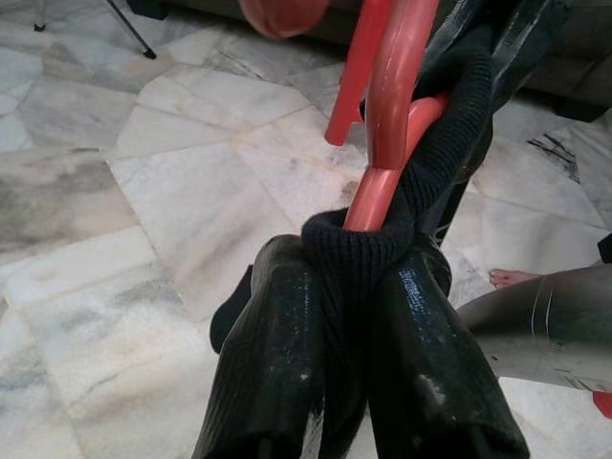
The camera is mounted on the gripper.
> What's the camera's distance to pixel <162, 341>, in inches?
Approx. 31.6 inches
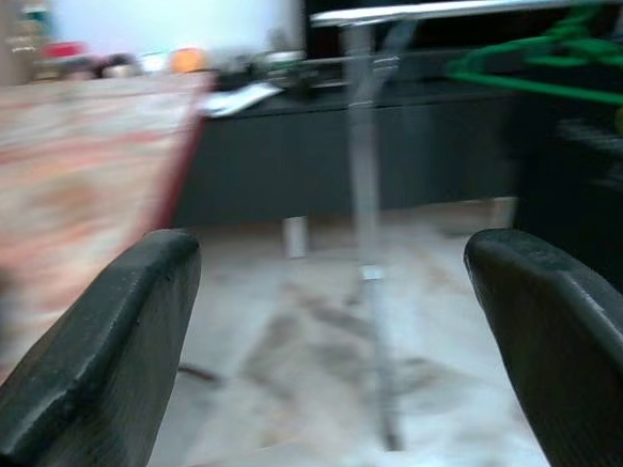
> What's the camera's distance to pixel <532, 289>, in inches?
Approx. 3.0 inches
